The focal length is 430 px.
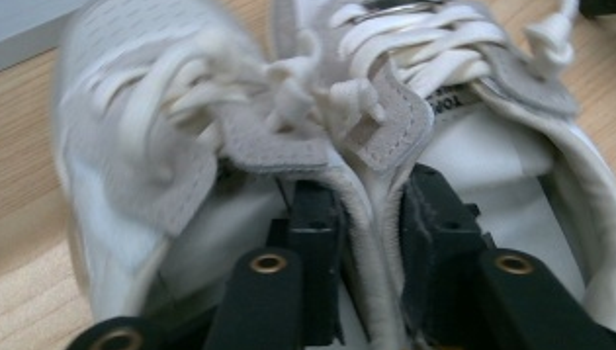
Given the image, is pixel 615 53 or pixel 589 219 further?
pixel 615 53

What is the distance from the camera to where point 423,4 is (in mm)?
111

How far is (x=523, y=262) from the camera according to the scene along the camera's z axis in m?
0.067

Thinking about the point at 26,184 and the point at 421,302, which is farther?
the point at 26,184

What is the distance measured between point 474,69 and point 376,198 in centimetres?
3.9

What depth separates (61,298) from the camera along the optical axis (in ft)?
0.454

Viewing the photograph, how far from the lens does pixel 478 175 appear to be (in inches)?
3.98

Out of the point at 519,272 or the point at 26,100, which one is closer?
the point at 519,272

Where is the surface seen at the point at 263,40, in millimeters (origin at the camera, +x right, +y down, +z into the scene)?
(-18, -55, 175)

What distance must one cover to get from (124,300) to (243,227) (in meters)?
0.028

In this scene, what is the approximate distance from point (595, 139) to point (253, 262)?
15.5cm

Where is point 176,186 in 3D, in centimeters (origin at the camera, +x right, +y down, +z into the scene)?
(-2.6, 0.2, 8.7)

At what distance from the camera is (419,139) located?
3.49 inches

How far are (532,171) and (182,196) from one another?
8.3 centimetres

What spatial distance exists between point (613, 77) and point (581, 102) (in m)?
0.021

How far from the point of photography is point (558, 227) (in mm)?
107

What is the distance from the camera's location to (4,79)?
0.547 ft

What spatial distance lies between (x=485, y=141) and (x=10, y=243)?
152 mm

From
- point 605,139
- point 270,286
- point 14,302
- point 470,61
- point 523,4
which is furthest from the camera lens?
point 523,4

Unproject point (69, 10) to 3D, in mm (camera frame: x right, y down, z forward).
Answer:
(-92, -63, 166)

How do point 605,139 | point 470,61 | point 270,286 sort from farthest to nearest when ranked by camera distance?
point 605,139, point 470,61, point 270,286

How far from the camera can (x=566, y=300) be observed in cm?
5.9

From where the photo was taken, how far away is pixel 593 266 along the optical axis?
99 mm
